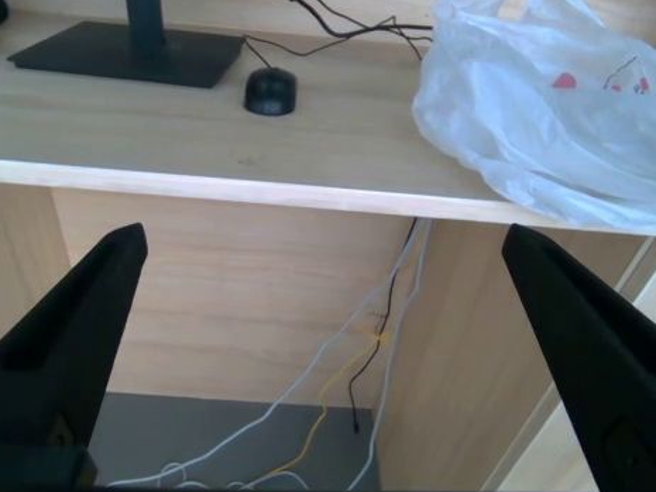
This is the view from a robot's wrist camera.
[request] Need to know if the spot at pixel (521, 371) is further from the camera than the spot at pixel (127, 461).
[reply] No
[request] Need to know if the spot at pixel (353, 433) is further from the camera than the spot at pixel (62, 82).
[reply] Yes
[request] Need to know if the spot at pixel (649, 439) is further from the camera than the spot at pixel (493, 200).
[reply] No
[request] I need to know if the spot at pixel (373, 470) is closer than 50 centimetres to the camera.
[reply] No
